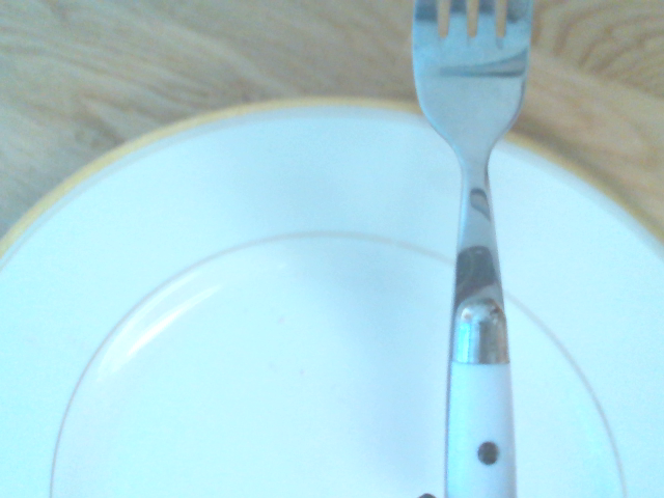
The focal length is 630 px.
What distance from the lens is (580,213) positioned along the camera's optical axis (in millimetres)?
180

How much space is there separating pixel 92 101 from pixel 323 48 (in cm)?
7.8

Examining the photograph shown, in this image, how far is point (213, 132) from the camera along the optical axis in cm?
19.0

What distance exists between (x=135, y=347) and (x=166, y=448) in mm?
33

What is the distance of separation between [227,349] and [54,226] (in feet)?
0.212

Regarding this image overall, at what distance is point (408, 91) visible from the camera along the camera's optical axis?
199 mm

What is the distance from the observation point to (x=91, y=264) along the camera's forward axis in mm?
196

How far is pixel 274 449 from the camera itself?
19.4cm

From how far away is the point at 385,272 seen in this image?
0.637 ft

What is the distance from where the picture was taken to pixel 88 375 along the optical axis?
7.87 inches

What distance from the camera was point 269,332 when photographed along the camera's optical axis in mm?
196

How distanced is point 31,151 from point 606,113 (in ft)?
0.602

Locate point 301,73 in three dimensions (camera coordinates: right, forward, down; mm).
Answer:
(-10, 203, -55)

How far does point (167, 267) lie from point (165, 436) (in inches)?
2.07

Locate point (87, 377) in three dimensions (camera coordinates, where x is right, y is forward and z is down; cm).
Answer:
(-7.7, 20.0, 4.2)

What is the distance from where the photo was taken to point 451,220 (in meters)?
0.188

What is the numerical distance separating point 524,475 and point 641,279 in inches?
2.60

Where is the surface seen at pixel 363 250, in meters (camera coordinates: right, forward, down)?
(0.009, 0.195, 0.002)
